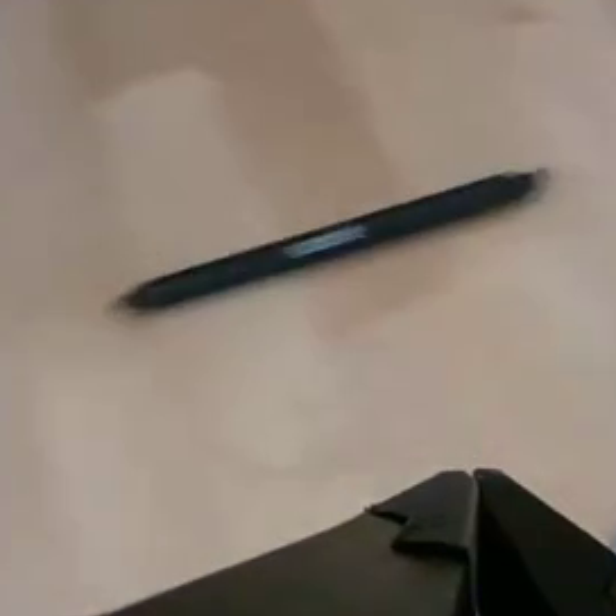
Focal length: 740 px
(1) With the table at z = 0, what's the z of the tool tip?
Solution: Approx. 4.1 inches
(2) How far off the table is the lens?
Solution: Approx. 8.5 inches
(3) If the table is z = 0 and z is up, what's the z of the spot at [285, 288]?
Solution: Approx. 0.0 inches
